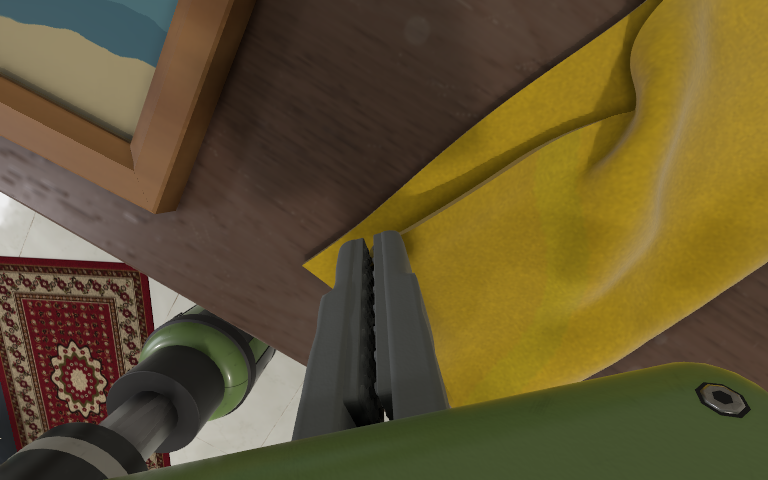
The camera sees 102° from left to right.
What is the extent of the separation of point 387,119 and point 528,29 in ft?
0.241

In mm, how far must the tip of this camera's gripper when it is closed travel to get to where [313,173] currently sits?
46

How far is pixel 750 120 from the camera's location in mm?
136

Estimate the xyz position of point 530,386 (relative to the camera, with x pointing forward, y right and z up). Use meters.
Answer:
(0.159, 0.074, -0.074)

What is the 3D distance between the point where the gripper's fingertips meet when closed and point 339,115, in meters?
0.061

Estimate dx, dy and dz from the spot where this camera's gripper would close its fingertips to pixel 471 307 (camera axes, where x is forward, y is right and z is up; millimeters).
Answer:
(12, 48, -36)

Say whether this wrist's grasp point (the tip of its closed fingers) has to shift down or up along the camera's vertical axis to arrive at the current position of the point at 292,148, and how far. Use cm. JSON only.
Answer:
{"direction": "up", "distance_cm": 4.4}

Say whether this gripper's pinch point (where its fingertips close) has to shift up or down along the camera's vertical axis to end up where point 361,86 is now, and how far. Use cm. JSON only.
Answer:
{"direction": "up", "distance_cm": 7.1}

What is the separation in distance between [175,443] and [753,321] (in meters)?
0.526

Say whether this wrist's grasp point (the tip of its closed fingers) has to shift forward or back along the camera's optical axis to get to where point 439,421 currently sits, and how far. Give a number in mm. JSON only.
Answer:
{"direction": "back", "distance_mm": 103}

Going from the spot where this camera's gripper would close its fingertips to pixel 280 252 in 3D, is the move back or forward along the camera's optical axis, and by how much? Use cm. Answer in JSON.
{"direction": "forward", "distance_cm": 2.0}

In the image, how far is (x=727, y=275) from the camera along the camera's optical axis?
0.141m

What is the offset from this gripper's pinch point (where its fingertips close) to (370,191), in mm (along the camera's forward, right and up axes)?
(12, -3, 23)

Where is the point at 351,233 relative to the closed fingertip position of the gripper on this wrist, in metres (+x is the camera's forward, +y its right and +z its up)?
(0.011, -0.012, 0.002)

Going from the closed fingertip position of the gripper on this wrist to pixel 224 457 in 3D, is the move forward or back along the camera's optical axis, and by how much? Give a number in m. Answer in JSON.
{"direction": "back", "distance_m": 0.097}

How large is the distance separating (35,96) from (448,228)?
19.9cm

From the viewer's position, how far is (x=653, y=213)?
0.430 ft

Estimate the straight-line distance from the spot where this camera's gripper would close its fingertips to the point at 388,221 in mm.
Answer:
14

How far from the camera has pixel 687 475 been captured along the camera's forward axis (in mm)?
32

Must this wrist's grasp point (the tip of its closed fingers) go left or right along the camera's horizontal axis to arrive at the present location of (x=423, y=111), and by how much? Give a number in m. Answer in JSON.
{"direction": "right", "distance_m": 0.023}
